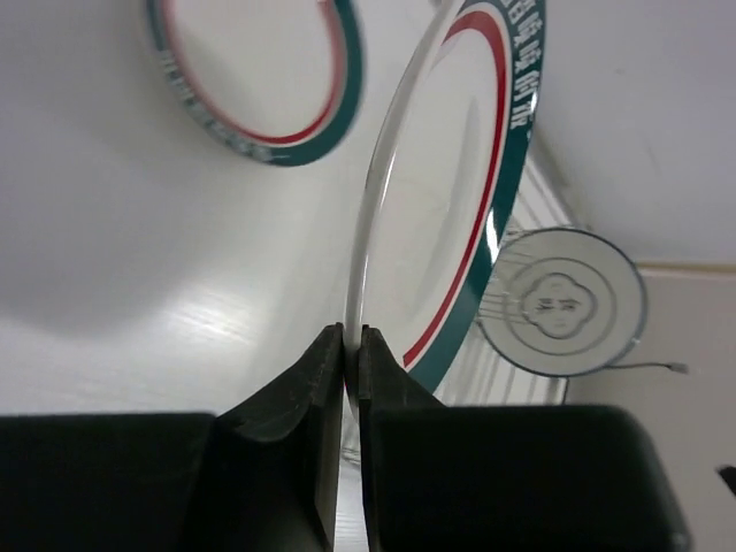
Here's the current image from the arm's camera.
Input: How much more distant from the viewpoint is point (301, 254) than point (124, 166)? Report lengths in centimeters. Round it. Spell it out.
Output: eleven centimetres
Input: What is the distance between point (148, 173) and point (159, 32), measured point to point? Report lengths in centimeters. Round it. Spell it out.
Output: nine centimetres
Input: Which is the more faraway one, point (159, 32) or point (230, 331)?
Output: point (230, 331)
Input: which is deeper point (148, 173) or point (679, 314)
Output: point (679, 314)
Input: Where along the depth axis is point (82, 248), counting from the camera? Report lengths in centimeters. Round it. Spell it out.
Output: twenty-seven centimetres
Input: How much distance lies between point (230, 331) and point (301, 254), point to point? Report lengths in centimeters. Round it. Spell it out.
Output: nine centimetres
